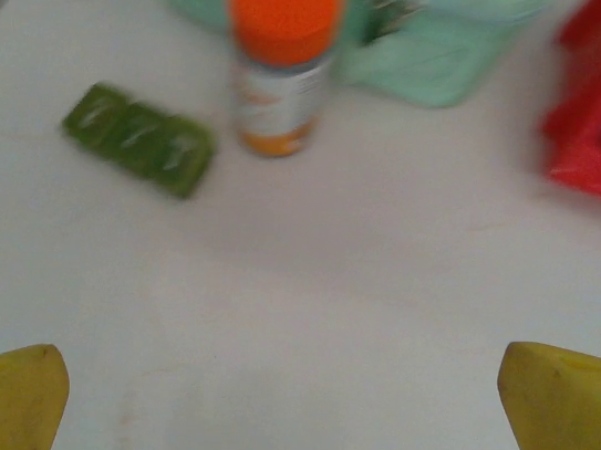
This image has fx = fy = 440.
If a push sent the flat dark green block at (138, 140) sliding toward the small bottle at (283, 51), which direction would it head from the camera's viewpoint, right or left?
right

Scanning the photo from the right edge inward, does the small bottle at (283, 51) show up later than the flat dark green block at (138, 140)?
no

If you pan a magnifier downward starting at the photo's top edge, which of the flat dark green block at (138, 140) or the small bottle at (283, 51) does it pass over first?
the small bottle

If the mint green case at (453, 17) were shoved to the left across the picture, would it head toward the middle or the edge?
the middle

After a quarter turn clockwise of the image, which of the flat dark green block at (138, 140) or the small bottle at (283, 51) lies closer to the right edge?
the small bottle

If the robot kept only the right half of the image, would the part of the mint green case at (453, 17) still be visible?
yes

